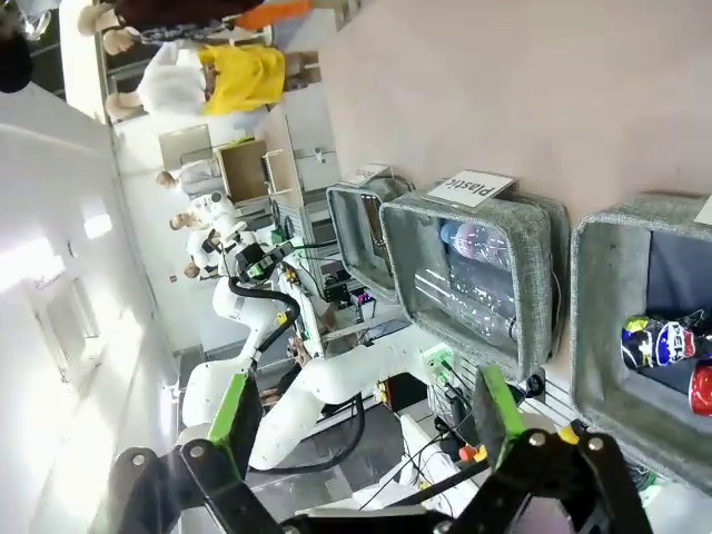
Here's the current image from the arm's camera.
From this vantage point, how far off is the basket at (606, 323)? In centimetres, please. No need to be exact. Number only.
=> 36
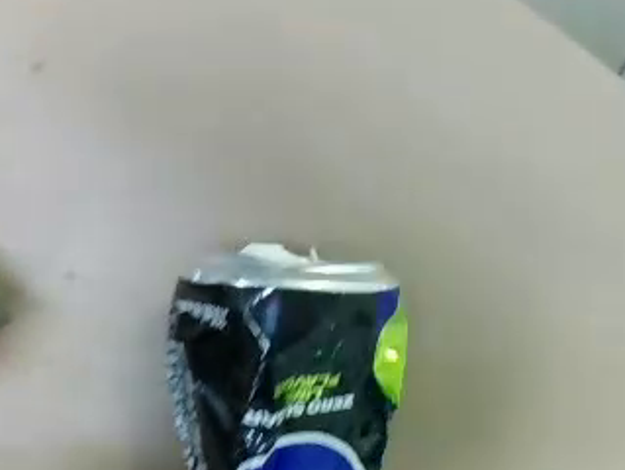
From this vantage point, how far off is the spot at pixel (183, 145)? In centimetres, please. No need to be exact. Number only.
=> 20
